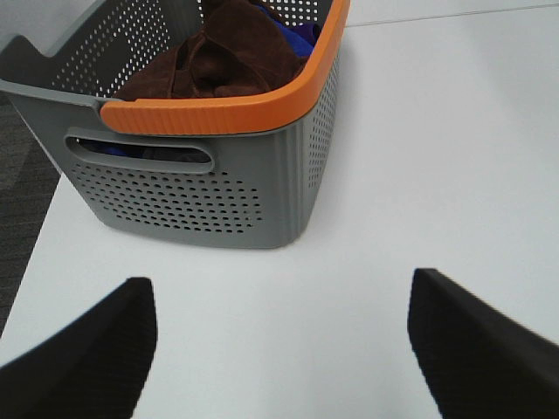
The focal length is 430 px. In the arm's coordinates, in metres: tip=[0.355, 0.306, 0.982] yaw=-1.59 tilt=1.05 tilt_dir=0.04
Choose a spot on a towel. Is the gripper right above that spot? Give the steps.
Towel: pixel (219, 57)
Going straight down, the gripper lands: below the image
Error right in the image ≈ -0.073 m
Error up in the image ≈ 0.350 m
Image right, in the arm's axes = (cos(yaw), sin(yaw)) = (cos(-1.59), sin(-1.59)) = (-0.019, -1.000)
Image up, in the arm's axes = (-sin(yaw), cos(yaw)) = (1.000, -0.019)
Move = error right × image right + error up × image up = -0.073 × (-0.019, -1.000) + 0.350 × (1.000, -0.019) = (0.351, 0.066) m
Target = tip + move = (0.355, 0.306) + (0.351, 0.066) = (0.706, 0.372) m
Distance to move = √(0.351² + 0.066²) = 0.357 m
Lined up (within 0.02 m)? 0.357 ≥ 0.02, so no
